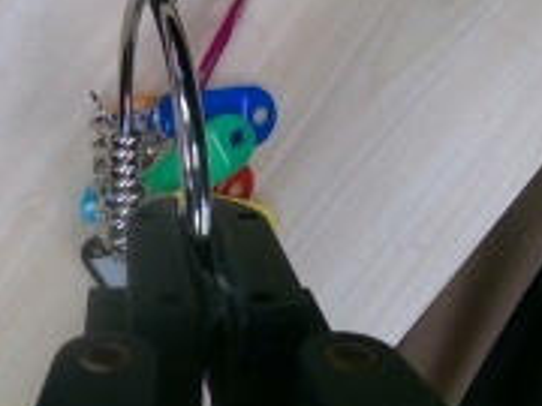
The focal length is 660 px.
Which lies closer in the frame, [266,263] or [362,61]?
[266,263]

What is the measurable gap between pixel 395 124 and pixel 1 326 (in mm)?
161

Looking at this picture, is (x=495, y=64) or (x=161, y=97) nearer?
(x=161, y=97)

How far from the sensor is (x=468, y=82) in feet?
0.843

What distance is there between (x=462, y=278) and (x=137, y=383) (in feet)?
0.944

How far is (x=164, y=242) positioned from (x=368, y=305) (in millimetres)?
175

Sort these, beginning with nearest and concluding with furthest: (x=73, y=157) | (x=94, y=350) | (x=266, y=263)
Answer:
(x=94, y=350), (x=266, y=263), (x=73, y=157)

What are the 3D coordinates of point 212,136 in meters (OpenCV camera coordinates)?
(-0.020, -0.022, 0.215)

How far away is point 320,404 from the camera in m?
0.068

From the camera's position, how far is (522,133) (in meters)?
0.266

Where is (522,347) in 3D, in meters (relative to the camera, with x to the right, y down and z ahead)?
(0.116, 0.069, 0.341)

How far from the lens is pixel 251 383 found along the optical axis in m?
0.082

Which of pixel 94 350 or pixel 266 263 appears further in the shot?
pixel 266 263

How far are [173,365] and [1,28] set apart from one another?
167mm

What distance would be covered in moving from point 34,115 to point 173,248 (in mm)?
139

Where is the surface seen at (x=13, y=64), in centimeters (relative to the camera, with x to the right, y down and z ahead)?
(-8.6, -4.7, 20.8)

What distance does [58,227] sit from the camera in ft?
0.728

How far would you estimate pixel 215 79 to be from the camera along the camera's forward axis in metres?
0.229

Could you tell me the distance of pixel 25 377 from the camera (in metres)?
0.228

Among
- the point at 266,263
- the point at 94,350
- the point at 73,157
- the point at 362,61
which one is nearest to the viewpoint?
the point at 94,350

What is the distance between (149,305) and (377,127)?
0.596ft

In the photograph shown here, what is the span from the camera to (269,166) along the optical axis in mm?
241

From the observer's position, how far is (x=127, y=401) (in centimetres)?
6.2
